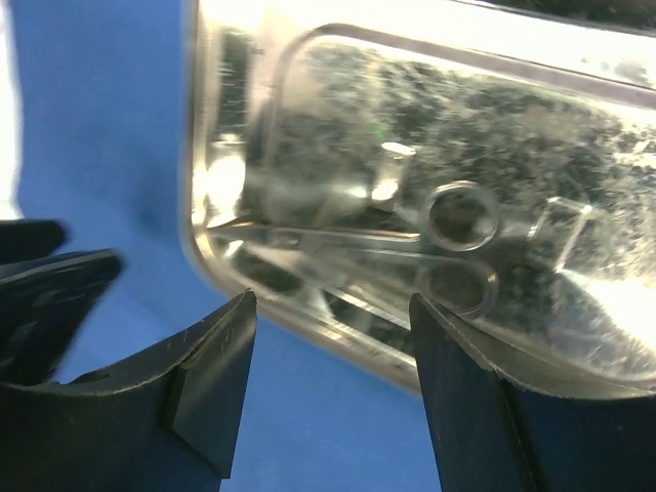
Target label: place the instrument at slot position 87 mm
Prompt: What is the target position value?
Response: The target position is 87 mm.

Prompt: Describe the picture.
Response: Dark gripper fingers are near a shiny metal tray on a blue surface, with a metal tool with a ring handle and other small shiny items in the tray.

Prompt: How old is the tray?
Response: Can't tell from the photo.

Prompt: From where this photo was taken, how far away is the tray at pixel <220, 164>? A rough figure will do.
Response: 7 inches

Prompt: What's the straight distance from pixel <604, 141> over to pixel <220, 137>? A rough figure will do.
Response: 6 inches

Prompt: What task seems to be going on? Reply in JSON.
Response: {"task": "picking up or placing metal instruments in a tray"}

